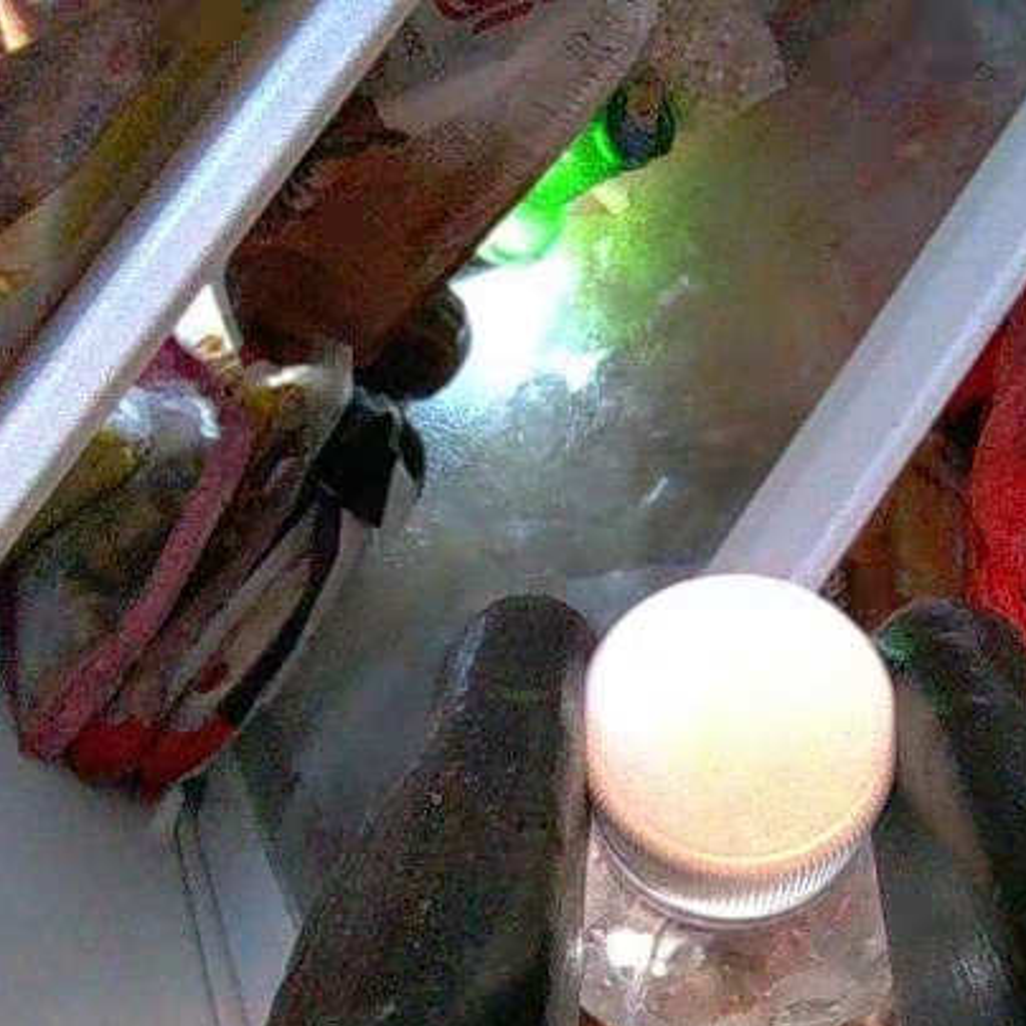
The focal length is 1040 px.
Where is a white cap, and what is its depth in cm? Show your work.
Location: (740, 704)
Endpoints: (739, 575), (739, 918)
Size in pixels = 918 − 575 = 343 px
Physical size ≈ 2.9 cm
Depth = focal length × physical size / size in pixels = 1040 × 2.9 / 343 = 8.8 cm
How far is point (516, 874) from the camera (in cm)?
6.3
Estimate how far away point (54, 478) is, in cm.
15.9
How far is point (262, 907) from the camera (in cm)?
35.6
